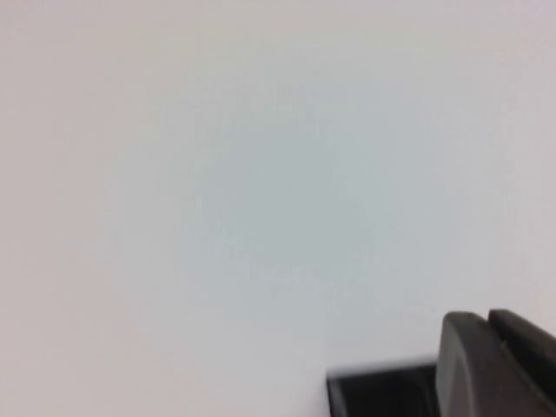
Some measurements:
Between the spot at (509,334) and the spot at (501,402), the one closer to the camera is the spot at (501,402).
The depth of the spot at (500,366) is nine centimetres.
From where the picture was taken, the spot at (512,369) is about eight centimetres away.
